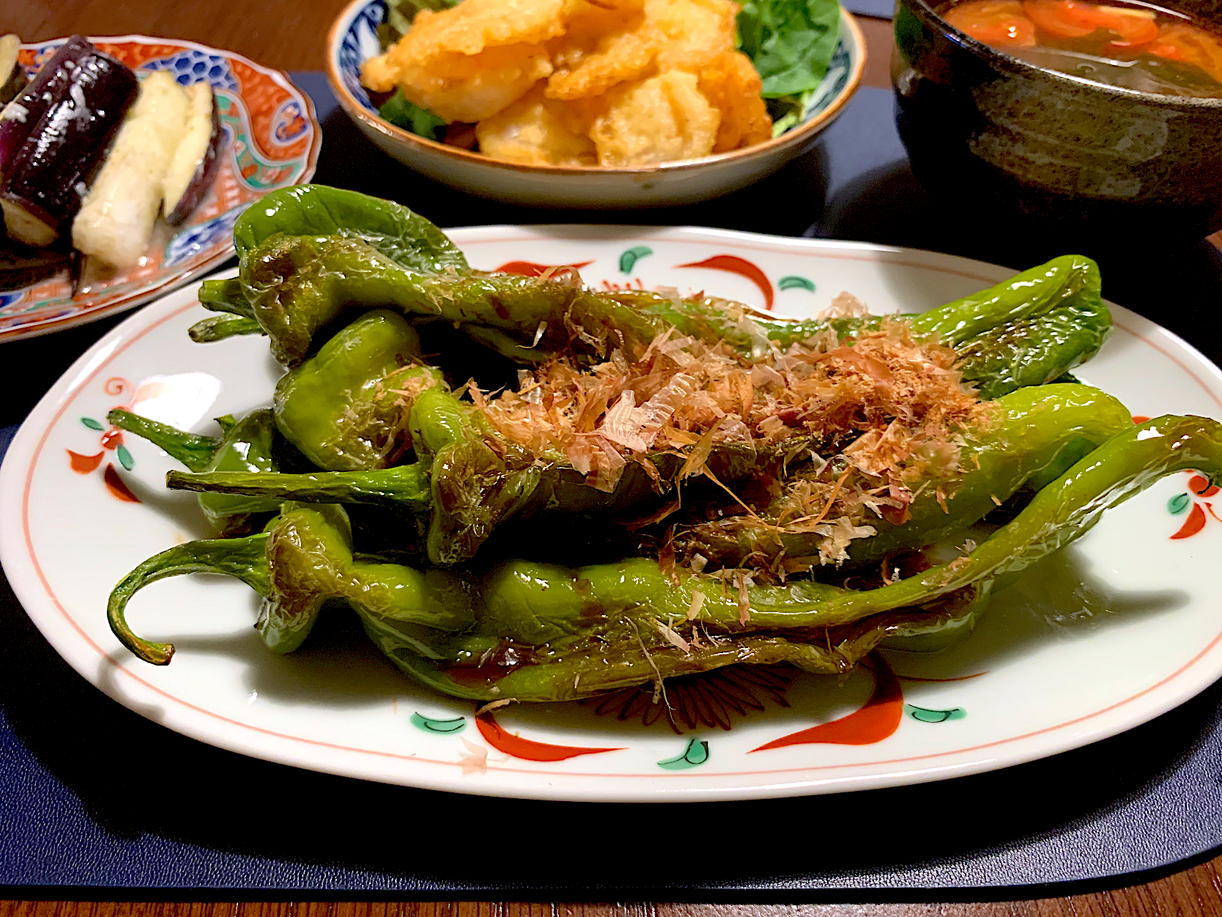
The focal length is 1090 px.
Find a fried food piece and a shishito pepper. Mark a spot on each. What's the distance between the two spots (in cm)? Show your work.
Fried food piece: at (655, 122), depth ≈ 26.4 cm
Shishito pepper: at (556, 487), depth ≈ 17.8 cm
Offset across the image ≈ 8.8 cm
Depth offset = 26.4 - 17.8 = 8.6 cm
Straight-line distance = √(offset across the image² + depth offset²) = √(8.8² + 8.6²) = 12.3 cm
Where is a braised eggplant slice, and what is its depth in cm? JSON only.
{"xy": [133, 175], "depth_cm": 26.7}
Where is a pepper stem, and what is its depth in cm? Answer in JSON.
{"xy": [320, 486], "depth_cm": 17.2}
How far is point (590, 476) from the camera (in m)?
0.175
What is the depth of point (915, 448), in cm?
18.4
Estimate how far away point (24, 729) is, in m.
0.181
